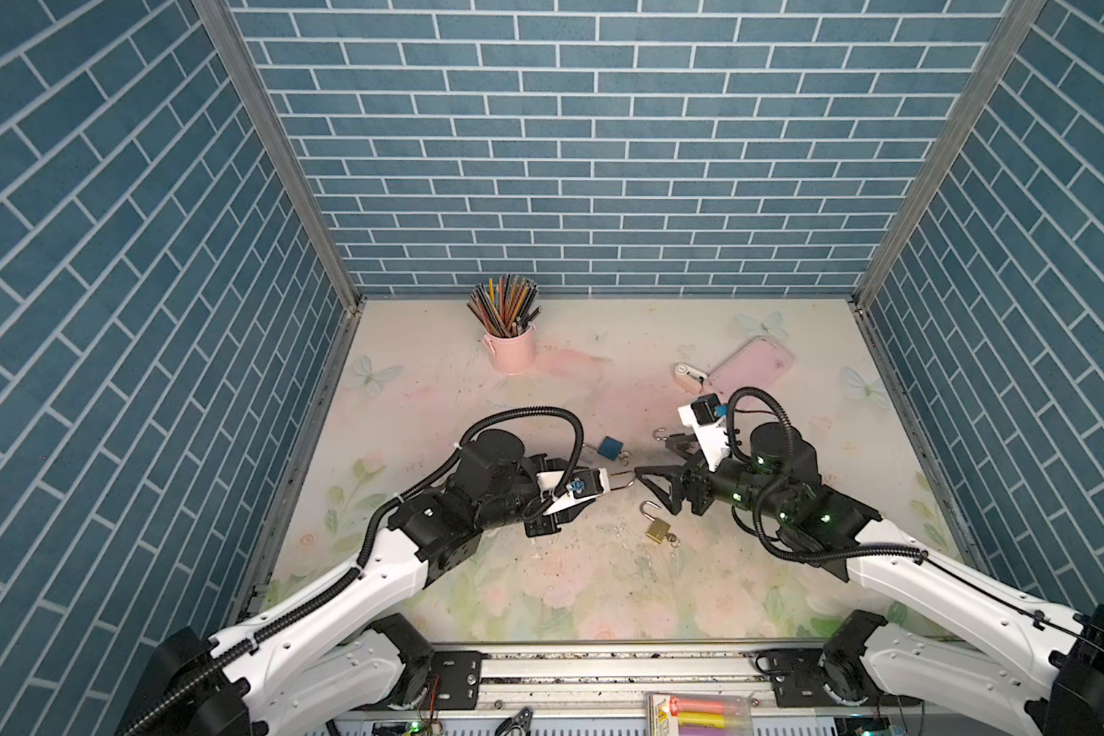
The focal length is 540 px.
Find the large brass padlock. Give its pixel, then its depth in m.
(657, 528), 0.886 m
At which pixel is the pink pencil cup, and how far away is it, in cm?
(514, 356), 105.6 cm
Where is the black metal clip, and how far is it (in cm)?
(525, 714), 71.7 cm
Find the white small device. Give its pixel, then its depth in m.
(682, 368), 1.078 m
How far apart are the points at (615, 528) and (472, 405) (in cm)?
37.0
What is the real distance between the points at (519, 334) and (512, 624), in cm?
48.2
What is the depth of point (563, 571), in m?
0.851
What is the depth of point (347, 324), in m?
1.246
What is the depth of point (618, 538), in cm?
88.8
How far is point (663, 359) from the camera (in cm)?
112.7
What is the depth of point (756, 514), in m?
0.636
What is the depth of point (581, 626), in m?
0.801
